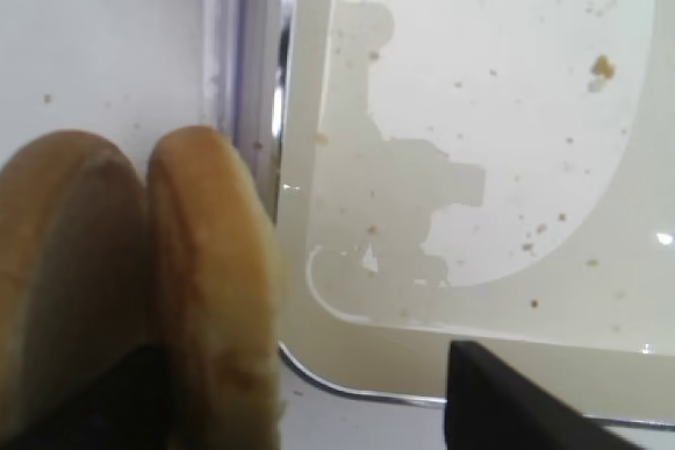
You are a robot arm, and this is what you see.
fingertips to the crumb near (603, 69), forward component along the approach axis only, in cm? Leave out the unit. 5.2
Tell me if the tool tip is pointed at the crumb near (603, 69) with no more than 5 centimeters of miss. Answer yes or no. No
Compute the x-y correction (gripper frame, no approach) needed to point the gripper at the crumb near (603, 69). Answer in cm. right by 7.7, then up by 6.0
